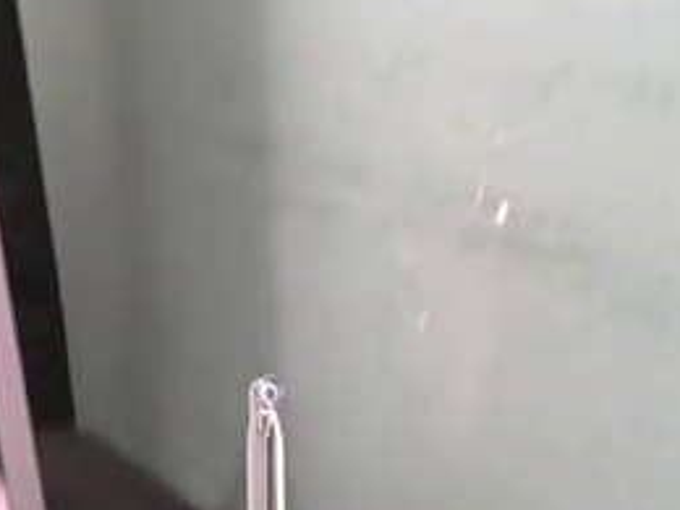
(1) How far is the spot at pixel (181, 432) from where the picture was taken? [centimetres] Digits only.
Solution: 133.5
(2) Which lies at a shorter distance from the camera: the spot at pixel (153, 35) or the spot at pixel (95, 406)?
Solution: spot at pixel (153, 35)
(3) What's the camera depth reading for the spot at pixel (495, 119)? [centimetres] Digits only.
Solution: 83.5
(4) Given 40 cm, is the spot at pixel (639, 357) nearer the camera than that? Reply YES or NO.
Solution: NO
